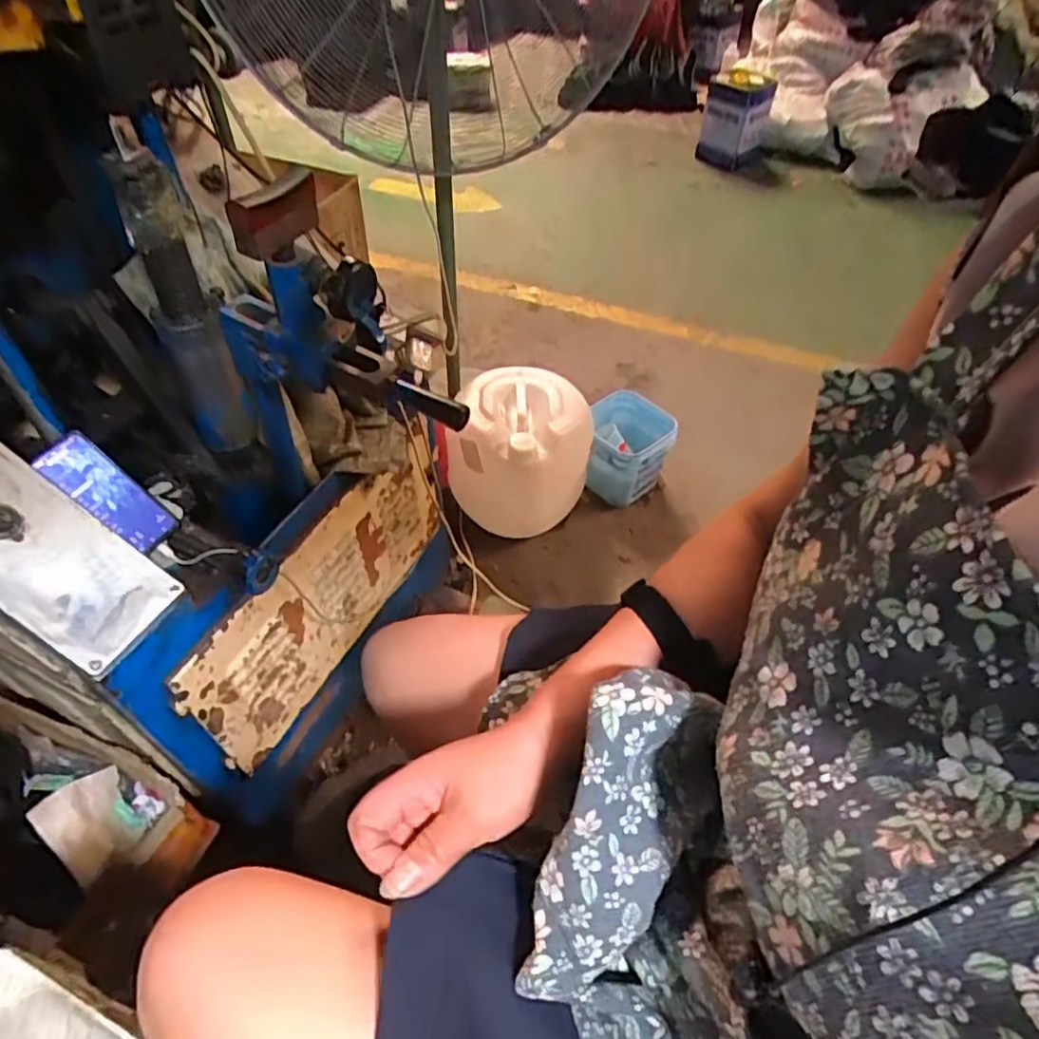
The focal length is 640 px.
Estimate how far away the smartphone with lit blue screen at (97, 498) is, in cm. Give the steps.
Edges: (50, 448), (165, 540)
Actual size ≈ 17.4 cm
Size in pixels = √((165 − 50)² + (540 − 448)²) = 147 px
Depth = focal length × actual size ÷ size in pixels = 640 × 17.4 ÷ 147 = 75.8 cm
